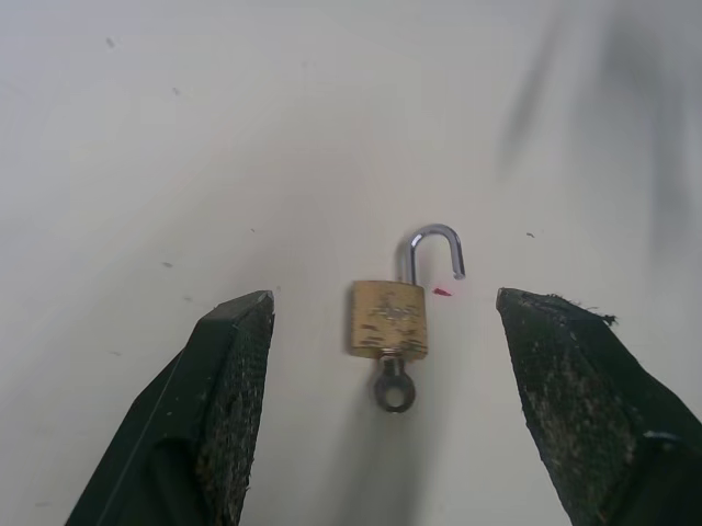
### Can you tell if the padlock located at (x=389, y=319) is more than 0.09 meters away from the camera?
yep

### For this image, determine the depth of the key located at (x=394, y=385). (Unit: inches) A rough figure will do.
5 inches

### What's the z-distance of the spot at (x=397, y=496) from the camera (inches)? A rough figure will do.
5 inches

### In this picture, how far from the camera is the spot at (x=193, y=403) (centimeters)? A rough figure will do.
6 centimeters

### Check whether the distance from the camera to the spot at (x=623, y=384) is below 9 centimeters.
yep

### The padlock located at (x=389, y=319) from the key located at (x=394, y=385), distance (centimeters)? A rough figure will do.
2 centimeters

